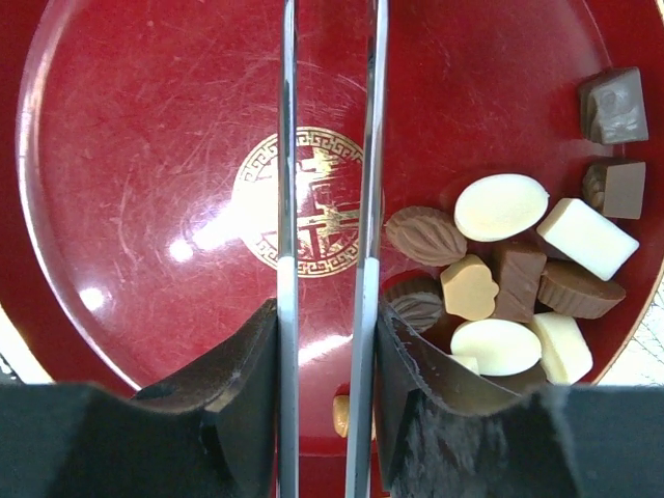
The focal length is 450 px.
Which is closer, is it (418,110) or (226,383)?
(226,383)

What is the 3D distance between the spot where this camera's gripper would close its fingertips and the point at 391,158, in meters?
0.08

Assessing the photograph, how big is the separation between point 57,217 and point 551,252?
9.27 inches

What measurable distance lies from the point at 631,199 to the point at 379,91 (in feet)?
0.39

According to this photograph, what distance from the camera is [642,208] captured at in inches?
7.27

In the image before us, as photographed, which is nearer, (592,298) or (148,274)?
(592,298)

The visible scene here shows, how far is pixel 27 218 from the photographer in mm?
217

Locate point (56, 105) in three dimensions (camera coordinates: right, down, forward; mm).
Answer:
(-126, -66, 204)

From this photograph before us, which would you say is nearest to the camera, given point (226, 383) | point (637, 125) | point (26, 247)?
point (226, 383)

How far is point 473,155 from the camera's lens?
0.649 ft

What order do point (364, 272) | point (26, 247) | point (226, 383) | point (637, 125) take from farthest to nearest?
point (26, 247)
point (637, 125)
point (364, 272)
point (226, 383)

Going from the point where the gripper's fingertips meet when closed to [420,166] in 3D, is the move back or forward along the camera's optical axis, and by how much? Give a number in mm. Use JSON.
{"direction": "forward", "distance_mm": 52}

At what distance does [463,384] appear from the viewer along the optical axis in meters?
0.08

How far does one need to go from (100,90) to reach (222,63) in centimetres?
5.8

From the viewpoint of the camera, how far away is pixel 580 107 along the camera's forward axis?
7.45 inches

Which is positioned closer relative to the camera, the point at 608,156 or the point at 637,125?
the point at 637,125

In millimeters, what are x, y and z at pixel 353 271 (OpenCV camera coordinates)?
(10, 11, 215)

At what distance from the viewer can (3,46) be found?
0.611 feet

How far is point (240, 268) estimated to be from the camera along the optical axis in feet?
0.72

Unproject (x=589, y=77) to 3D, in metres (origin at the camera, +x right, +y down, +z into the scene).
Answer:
(0.107, -0.071, 0.186)

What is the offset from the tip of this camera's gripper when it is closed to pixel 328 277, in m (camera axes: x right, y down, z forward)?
(0.000, -0.006, 0.068)

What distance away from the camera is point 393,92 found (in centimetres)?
19.3

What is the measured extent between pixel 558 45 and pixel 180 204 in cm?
17.9

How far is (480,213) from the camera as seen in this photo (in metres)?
0.19

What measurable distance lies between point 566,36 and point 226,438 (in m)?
0.20

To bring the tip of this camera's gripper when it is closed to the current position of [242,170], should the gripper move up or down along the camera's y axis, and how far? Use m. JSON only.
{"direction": "up", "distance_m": 0.056}

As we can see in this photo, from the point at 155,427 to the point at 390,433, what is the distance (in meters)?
0.08
